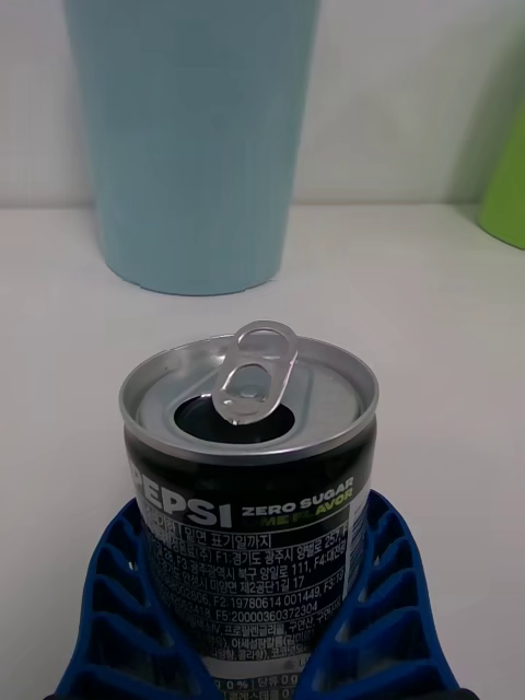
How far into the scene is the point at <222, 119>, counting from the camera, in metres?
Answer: Close to 0.242 metres.
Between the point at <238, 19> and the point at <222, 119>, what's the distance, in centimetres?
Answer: Roughly 4.7 centimetres.
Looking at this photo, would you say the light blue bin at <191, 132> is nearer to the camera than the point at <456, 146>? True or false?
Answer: true
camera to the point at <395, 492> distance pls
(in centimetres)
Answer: Roughly 18.4 centimetres.
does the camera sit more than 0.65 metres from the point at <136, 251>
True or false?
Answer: false
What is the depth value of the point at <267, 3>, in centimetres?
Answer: Looks like 21.5 centimetres.
